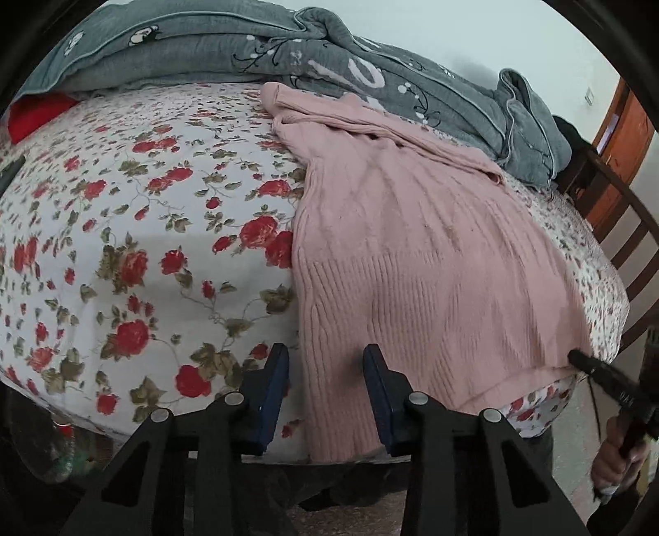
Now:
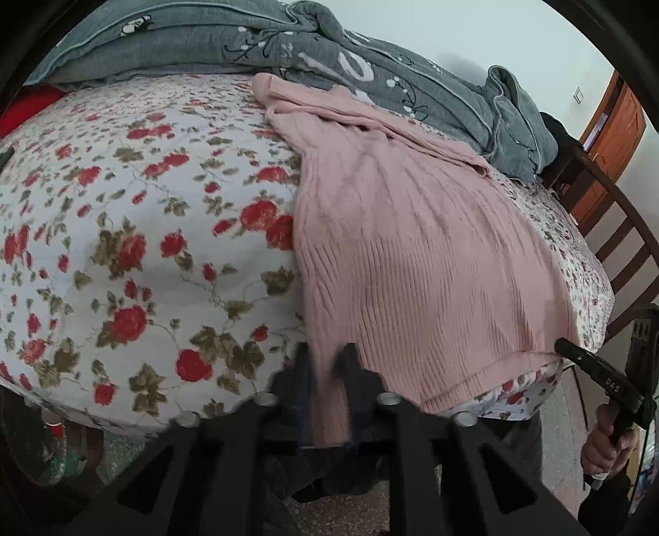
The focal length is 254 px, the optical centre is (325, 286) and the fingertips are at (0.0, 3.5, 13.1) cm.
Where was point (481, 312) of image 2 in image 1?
[492, 327]
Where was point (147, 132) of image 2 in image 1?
[152, 144]
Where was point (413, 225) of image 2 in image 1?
[422, 237]
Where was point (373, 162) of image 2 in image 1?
[381, 172]
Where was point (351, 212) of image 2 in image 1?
[354, 226]
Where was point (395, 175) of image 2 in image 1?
[404, 184]
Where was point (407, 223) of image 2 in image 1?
[416, 235]
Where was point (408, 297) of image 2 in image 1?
[416, 312]
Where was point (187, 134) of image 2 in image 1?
[191, 147]
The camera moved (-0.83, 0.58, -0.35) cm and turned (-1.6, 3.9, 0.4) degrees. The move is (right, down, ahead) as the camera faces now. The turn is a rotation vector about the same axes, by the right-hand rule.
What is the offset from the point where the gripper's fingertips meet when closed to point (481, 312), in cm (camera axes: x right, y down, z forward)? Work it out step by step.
Same point in image 1: (492, 327)
Lens distortion: too large to triangulate
Estimated depth ≈ 15.9 cm
Right of the camera ≈ 11.4 cm
Down from the camera ≈ 1.9 cm
Offset = (right, down, depth) - fingertips = (11.4, 1.9, 15.9) - (0.0, 3.5, 13.1) = (11.4, -1.6, 2.8) cm
Between the fingers? no
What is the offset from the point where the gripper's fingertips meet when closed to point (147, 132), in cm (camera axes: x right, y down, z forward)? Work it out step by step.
Same point in image 1: (152, 144)
Lens distortion: too large to triangulate
Estimated depth ≈ 14.3 cm
Right of the camera ≈ -14.9 cm
Down from the camera ≈ -12.9 cm
Offset = (right, down, depth) - fingertips = (-14.9, -12.9, 14.3) - (0.0, 3.5, 13.1) = (-14.9, -16.4, 1.2) cm
Between the fingers? no
